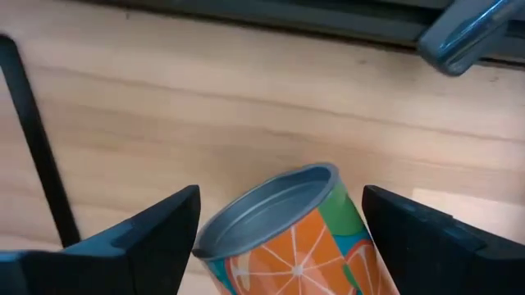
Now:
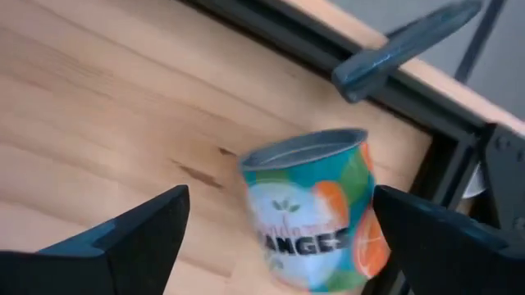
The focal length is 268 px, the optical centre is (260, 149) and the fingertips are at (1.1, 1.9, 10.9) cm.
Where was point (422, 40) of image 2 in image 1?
out of view
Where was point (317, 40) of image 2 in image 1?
[389, 10]
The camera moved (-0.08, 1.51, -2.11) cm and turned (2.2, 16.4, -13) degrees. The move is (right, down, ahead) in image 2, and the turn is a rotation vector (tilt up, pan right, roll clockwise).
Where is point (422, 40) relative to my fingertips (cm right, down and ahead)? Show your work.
In image 1: out of view, so can't triangulate
Depth ~ 14.3 cm
Right of the camera ~ 8.8 cm
Down from the camera ~ -5.9 cm
Offset = (right, down, depth) - fingertips = (8.8, -5.9, 14.3) - (1.1, 1.9, 10.9) = (7.7, -7.8, 3.4) cm
Between the fingers? no
